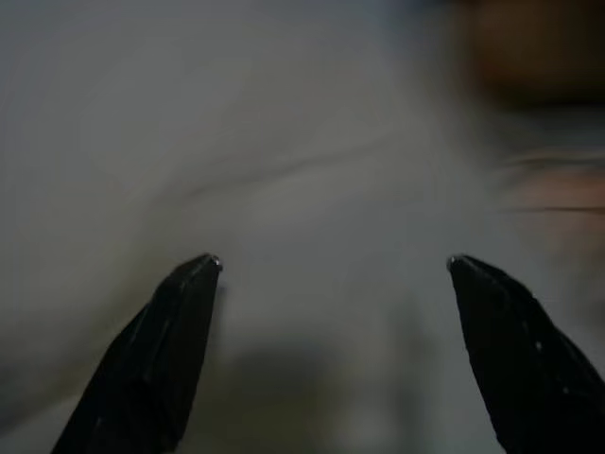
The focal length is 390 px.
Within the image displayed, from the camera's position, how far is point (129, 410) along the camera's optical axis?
0.221 feet

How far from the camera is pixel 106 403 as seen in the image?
0.064m

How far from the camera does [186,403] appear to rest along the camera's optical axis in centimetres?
8.4

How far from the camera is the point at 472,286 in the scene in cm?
9.8

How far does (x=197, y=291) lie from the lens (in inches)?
3.61

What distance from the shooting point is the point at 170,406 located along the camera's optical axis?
75 millimetres

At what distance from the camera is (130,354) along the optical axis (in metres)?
0.071

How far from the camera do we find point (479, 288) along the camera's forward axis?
3.68 inches

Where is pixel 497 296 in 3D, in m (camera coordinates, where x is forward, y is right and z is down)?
(0.085, 0.042, 0.016)

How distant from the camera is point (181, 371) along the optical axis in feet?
0.266
